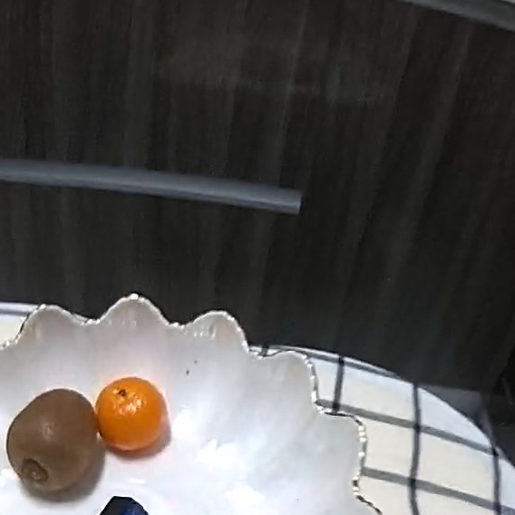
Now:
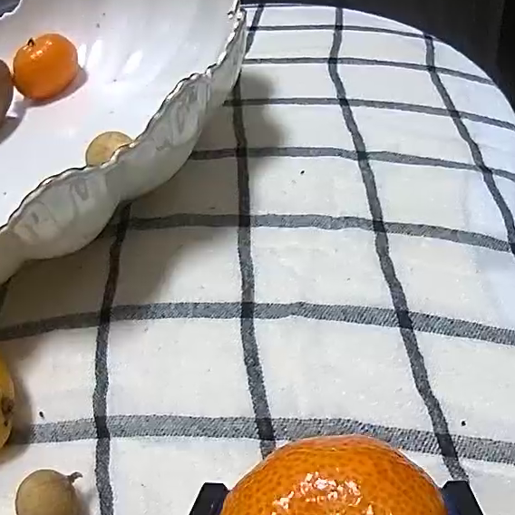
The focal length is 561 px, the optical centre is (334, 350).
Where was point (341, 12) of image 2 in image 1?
[418, 396]
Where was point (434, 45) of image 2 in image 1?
[500, 468]
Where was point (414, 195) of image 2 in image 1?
out of view
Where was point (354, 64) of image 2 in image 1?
[432, 494]
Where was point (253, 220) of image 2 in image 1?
out of view
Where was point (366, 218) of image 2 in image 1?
out of view
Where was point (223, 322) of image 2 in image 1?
out of view
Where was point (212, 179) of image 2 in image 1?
out of view
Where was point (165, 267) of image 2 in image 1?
out of view
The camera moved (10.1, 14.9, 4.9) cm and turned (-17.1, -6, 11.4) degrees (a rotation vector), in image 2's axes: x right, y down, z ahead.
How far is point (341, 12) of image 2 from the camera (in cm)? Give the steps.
In image 1: (418, 396)
Lens distortion: too large to triangulate
Depth by eye ≈ 37.5 cm
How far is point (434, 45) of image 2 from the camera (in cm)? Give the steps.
In image 1: (500, 468)
Lens distortion: too large to triangulate
Depth by eye ≈ 34.3 cm
